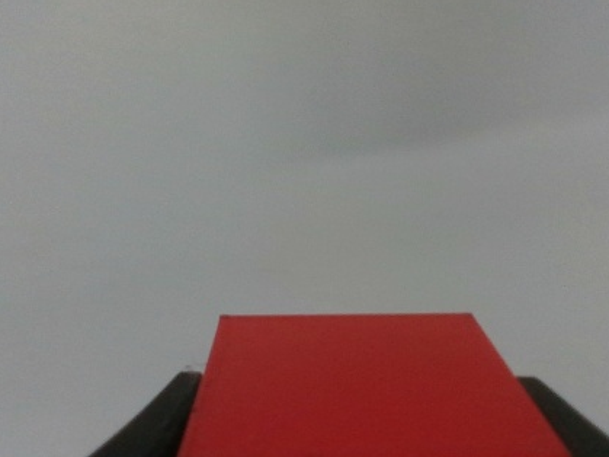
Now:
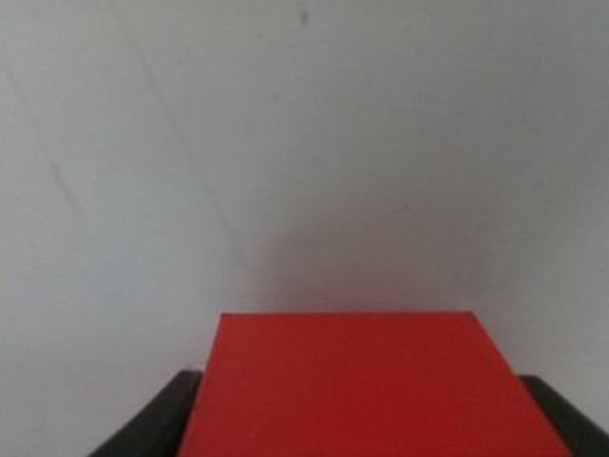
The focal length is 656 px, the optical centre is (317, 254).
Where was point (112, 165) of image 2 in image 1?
out of view
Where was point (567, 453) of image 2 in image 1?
on the gripper
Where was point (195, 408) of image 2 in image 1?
on the gripper
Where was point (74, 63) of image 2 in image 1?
out of view
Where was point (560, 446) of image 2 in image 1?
on the gripper
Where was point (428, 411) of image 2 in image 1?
on the gripper
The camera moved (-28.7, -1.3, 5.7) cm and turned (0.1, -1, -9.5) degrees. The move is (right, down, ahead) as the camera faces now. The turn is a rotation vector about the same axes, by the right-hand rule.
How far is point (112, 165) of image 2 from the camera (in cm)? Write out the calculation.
In image 1: out of view, so can't triangulate
Depth by eye ≈ 12.9 cm
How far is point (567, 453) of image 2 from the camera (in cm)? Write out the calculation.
In image 1: it moves with the camera, so can't triangulate
Depth by eye ≈ 8.9 cm
